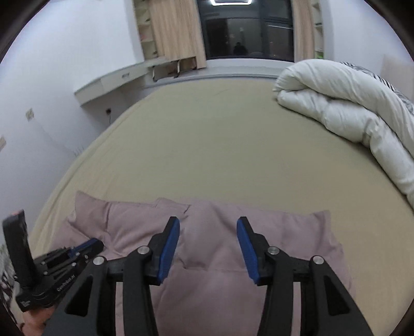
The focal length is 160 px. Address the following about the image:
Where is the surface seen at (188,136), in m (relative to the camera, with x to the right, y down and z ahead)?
(-0.059, -0.130, 0.489)

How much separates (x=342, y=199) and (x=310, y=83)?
1.549 ft

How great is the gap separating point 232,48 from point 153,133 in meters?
2.658

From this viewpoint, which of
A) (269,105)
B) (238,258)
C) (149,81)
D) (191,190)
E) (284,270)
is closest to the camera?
(284,270)

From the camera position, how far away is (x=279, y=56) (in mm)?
1991

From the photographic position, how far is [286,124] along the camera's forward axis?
1.616 feet

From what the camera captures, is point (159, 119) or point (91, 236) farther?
point (159, 119)

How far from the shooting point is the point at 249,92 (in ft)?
2.565

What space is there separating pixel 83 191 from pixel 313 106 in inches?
33.49

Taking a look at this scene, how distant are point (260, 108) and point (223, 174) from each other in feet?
1.407

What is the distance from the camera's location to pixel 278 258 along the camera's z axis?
0.067 m

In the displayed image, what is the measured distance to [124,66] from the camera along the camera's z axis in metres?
1.464

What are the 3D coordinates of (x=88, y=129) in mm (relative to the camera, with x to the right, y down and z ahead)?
(-1467, -600, 1486)

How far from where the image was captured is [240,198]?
303 millimetres

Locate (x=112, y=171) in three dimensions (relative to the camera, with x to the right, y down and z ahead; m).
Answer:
(-0.283, -0.018, 0.411)

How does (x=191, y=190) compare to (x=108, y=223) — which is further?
(x=191, y=190)

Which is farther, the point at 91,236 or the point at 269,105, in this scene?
the point at 269,105

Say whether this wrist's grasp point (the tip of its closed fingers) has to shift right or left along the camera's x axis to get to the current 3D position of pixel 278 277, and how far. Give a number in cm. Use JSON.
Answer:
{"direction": "right", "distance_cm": 3.1}

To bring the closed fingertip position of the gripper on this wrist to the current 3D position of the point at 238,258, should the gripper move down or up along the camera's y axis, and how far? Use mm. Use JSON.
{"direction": "down", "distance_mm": 73}

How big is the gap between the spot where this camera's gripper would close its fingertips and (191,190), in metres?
0.205

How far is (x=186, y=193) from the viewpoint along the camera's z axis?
0.327m

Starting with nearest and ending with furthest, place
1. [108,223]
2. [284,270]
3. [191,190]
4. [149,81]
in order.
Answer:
[284,270] → [108,223] → [191,190] → [149,81]

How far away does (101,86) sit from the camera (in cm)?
109.6

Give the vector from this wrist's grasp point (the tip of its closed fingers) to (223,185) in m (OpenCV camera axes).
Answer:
(0.034, -0.021, 0.201)

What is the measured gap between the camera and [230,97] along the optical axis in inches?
28.86

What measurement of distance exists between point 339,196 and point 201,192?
0.316 m

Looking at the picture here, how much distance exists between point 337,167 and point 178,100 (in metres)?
0.795
